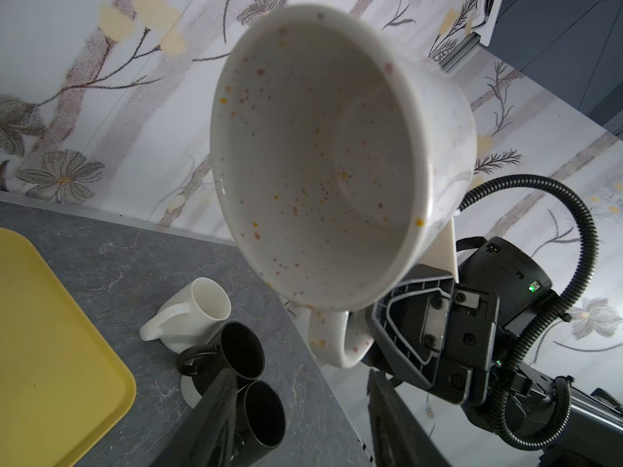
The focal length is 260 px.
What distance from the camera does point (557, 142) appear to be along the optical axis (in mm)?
709

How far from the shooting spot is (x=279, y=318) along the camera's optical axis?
0.75 m

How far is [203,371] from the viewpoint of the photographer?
0.36 meters

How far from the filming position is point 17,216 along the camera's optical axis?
13.69 inches

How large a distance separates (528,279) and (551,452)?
0.18 m

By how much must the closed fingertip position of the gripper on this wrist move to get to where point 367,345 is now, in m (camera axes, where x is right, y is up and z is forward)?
(0.033, -0.005, 0.043)

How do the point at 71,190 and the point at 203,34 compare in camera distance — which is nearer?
the point at 203,34

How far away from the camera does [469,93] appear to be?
2.626 feet

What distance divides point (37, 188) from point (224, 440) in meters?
0.54

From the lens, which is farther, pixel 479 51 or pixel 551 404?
pixel 479 51

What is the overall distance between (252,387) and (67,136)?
17.73 inches

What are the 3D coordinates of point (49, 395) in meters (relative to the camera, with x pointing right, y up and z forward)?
(-0.271, -0.157, 0.263)

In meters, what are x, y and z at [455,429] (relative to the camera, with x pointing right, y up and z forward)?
(0.381, -0.487, 0.706)

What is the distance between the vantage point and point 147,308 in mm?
420

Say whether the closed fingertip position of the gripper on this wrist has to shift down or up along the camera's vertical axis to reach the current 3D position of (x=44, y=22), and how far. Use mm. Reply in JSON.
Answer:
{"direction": "up", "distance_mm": 280}

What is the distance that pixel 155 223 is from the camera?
0.60 meters

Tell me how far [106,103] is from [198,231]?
38.4 cm

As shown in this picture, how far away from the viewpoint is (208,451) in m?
0.07

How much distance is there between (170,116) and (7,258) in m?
0.29

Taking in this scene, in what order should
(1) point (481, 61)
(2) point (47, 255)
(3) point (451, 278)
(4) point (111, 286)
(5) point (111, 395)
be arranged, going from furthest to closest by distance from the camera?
(1) point (481, 61), (4) point (111, 286), (2) point (47, 255), (5) point (111, 395), (3) point (451, 278)

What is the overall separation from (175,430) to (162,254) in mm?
302

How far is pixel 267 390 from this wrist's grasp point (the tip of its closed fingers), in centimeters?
34.7

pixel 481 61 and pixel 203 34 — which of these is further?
pixel 481 61

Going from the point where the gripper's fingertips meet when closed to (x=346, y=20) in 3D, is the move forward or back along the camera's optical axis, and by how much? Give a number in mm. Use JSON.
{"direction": "back", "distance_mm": 27}

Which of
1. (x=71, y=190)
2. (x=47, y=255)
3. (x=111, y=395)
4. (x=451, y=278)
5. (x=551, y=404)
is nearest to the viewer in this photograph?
(x=451, y=278)

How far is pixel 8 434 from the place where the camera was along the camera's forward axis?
227mm

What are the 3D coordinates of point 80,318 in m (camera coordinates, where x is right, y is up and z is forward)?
(-0.295, -0.102, 0.324)
